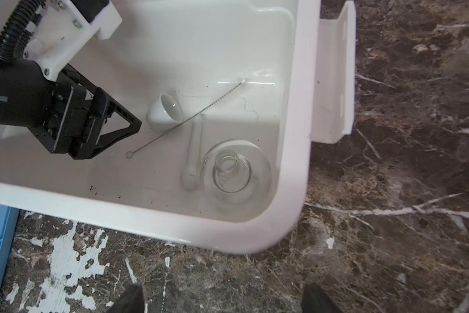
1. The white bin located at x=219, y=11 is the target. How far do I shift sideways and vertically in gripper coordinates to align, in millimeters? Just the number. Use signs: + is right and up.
[2, 106]
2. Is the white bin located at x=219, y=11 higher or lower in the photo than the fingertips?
higher
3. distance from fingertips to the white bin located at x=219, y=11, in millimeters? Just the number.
256
